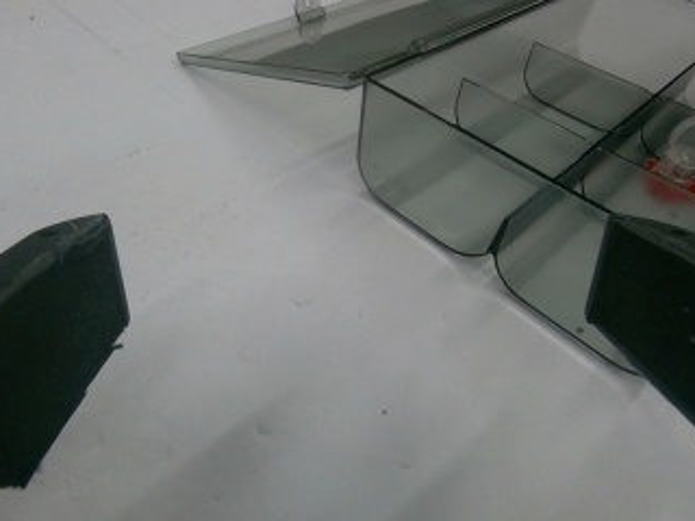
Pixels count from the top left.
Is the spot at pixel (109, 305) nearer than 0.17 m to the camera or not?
Yes
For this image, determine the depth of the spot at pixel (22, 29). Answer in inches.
9.3 in
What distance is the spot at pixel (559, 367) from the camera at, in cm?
13.8 cm
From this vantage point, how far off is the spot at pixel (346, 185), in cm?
18.1 cm
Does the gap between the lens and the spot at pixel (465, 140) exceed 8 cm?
Yes
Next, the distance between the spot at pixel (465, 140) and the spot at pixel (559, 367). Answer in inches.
2.8 in
